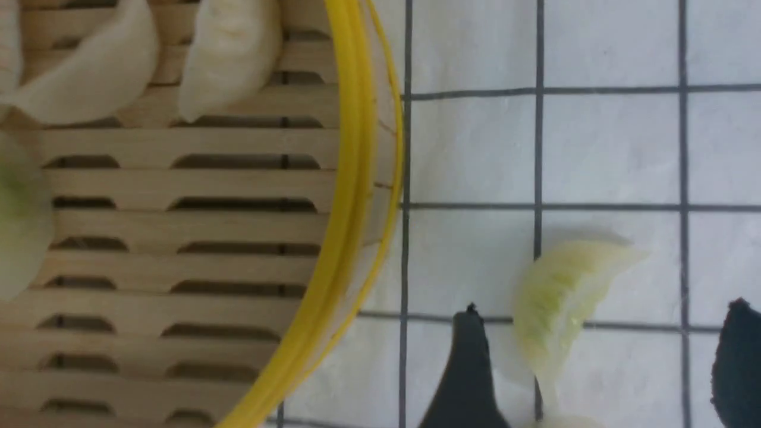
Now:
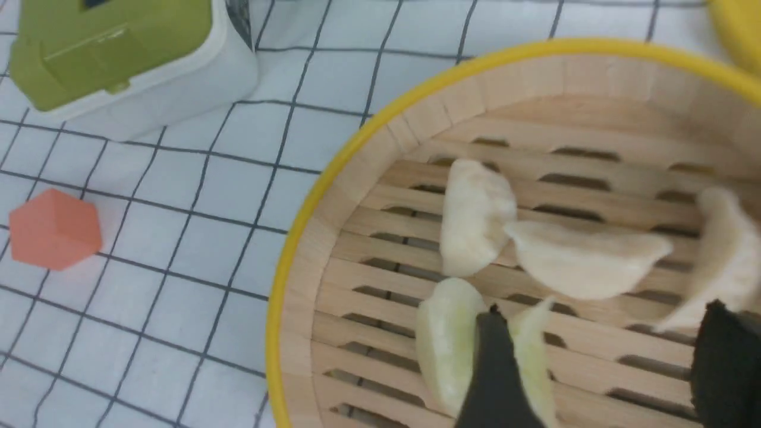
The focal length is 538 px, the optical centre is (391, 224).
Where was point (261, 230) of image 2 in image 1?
out of view
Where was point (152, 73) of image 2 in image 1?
out of view
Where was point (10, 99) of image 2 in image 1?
out of view
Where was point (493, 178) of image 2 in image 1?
out of view
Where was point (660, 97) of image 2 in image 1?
out of view
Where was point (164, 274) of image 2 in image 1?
out of view
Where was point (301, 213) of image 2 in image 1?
out of view
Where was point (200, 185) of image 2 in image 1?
out of view
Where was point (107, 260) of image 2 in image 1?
out of view
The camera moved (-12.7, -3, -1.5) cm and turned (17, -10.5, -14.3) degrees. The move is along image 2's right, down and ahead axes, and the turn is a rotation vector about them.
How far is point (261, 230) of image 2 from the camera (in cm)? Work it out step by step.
Match in image 1: out of view, so can't triangulate
Estimated depth ≈ 31.1 cm
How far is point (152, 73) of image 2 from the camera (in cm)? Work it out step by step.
Match in image 1: out of view, so can't triangulate
Estimated depth ≈ 29.0 cm
